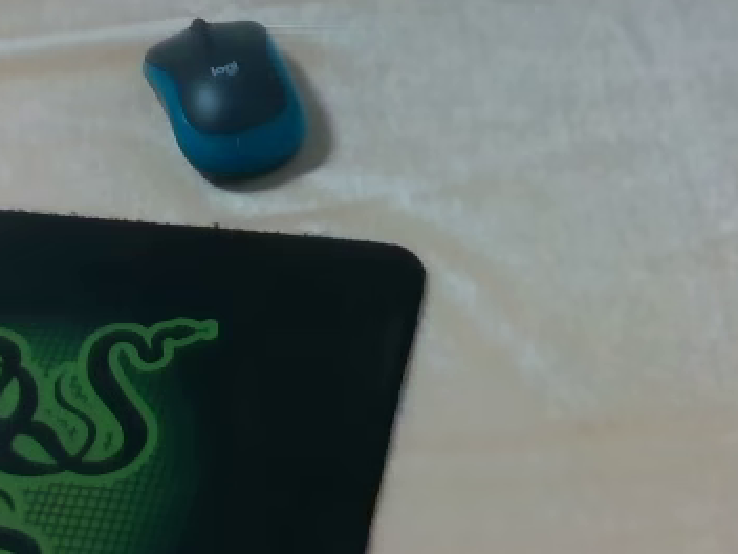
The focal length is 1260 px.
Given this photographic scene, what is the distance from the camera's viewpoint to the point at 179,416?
0.447 metres

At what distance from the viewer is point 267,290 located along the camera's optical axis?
484 millimetres

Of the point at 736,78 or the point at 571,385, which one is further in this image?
the point at 736,78

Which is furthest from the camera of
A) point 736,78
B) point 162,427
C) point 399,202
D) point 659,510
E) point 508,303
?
point 736,78

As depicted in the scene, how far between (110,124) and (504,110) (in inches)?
6.77

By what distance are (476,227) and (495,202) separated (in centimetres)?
1.6

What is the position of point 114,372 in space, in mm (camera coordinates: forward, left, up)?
(462, 93, -35)

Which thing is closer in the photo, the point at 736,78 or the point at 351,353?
the point at 351,353

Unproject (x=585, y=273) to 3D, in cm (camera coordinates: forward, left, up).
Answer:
(48.2, -8.3, 0.1)

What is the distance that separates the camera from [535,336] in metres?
0.464

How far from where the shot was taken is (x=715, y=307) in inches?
18.38

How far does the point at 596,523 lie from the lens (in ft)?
1.354

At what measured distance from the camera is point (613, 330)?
1.520ft

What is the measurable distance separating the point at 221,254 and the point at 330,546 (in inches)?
5.39

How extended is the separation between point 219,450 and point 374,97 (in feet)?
0.625

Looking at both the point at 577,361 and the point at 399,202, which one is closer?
the point at 577,361

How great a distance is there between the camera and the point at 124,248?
1.649 ft

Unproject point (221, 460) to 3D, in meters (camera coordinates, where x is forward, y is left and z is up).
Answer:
(0.434, 0.051, -0.063)

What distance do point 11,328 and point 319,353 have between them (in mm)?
118

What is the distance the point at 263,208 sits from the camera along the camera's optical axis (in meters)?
0.514

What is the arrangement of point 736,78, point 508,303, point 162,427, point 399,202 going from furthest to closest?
point 736,78, point 399,202, point 508,303, point 162,427

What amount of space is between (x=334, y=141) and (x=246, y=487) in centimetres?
17.3

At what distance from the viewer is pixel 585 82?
1.812 ft
